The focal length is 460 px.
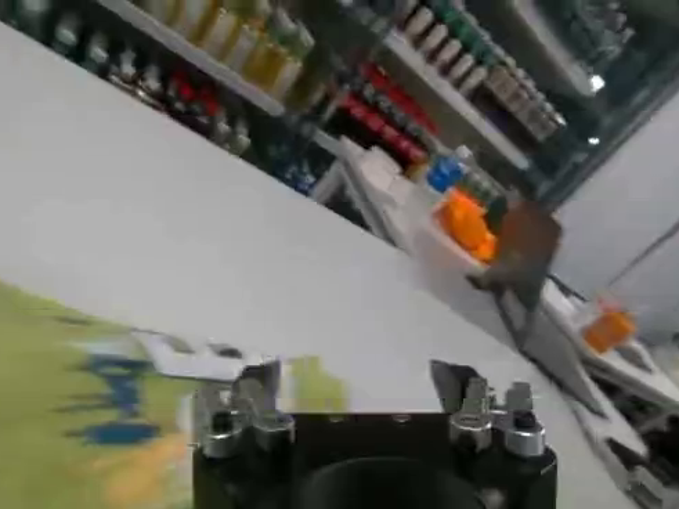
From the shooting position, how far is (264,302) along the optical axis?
42.3 centimetres

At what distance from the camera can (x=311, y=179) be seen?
5.095 feet

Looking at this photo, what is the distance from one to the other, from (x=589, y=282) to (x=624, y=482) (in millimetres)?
3166

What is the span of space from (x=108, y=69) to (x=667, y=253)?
3936 mm

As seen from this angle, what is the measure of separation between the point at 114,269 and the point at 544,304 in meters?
1.529

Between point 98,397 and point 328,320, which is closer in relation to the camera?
point 98,397

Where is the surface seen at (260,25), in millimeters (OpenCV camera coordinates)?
(-212, -613, 1222)

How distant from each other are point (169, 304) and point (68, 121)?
230mm

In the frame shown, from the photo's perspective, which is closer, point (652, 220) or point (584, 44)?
point (584, 44)

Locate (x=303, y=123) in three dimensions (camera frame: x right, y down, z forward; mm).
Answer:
(-104, -374, 1313)

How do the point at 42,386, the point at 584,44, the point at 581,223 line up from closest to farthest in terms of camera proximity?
the point at 42,386
the point at 584,44
the point at 581,223

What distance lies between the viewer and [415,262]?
2.807 feet

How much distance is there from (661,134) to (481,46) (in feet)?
6.630

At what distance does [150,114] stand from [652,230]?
3728 millimetres

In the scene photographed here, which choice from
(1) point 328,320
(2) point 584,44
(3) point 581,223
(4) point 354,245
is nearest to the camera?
(1) point 328,320

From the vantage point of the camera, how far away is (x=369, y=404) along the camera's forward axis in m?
0.415

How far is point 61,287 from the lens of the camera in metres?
0.283

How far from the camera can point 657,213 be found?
324.3cm

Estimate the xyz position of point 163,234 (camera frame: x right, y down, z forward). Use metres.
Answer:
(-0.154, -0.017, 0.398)

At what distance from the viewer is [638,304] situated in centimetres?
382.3

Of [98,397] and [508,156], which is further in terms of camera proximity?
[508,156]

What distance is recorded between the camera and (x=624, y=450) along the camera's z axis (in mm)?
812

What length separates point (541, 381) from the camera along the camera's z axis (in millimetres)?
833
